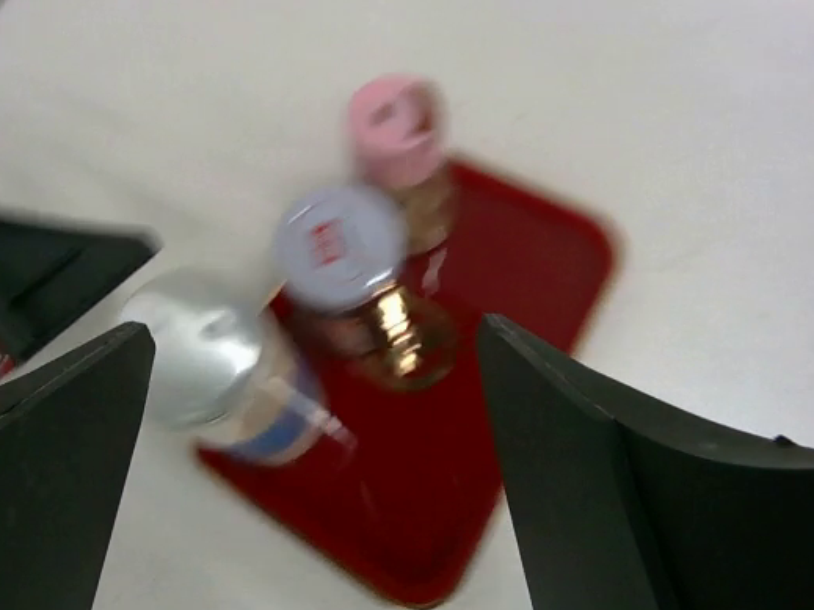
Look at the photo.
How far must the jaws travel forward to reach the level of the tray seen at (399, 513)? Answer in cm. Along where the gripper points, the separation between its tips and the tray seen at (399, 513) is 2.4 centimeters.
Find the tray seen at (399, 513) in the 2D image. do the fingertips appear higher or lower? In the 2D image, the fingertips appear higher than the tray seen at (399, 513).
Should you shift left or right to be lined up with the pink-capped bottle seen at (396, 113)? The pink-capped bottle seen at (396, 113) is positioned to the gripper's right.
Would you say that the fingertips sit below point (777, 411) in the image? No.
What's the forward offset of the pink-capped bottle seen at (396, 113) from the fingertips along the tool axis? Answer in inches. Along the tool axis, the pink-capped bottle seen at (396, 113) sits beyond the tool tip by 6.6 inches.
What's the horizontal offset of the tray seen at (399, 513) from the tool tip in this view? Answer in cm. Laterally, the tray seen at (399, 513) lies away from the gripper tips by 4.0 centimeters right.
